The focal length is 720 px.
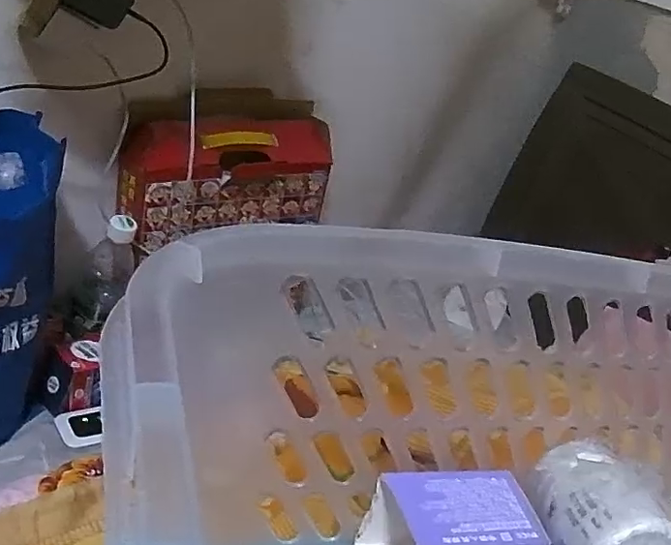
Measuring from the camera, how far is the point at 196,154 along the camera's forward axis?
0.82 metres

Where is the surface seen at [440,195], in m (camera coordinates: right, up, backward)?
(0.171, 0.132, -1.185)

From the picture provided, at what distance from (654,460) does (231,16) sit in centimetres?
70.3

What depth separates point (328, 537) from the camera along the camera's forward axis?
0.24m

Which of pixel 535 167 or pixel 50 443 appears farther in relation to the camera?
pixel 535 167

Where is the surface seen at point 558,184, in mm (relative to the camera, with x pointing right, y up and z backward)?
(364, 159, -1154)

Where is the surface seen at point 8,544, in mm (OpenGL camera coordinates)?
(-266, -211, -512)

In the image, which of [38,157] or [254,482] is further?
[38,157]

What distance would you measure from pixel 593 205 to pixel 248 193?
22.13 inches

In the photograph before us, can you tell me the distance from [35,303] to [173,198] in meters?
0.22

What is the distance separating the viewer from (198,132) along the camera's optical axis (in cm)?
82.8

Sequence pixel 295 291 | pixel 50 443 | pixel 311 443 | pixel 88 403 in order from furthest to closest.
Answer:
pixel 88 403 > pixel 50 443 > pixel 311 443 > pixel 295 291

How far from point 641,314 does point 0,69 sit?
0.65 meters

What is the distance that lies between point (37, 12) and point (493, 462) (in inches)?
24.02

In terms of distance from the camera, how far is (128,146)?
80.1 centimetres

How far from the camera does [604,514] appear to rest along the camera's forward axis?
209 millimetres

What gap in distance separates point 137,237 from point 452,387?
25.16 inches

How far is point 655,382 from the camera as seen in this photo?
0.877 feet

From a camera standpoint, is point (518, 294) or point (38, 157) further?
point (38, 157)

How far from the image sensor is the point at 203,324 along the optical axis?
19.7 centimetres

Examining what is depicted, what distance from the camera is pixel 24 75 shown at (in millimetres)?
688

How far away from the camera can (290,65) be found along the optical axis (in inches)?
35.39

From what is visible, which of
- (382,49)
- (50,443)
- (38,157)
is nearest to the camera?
(38,157)
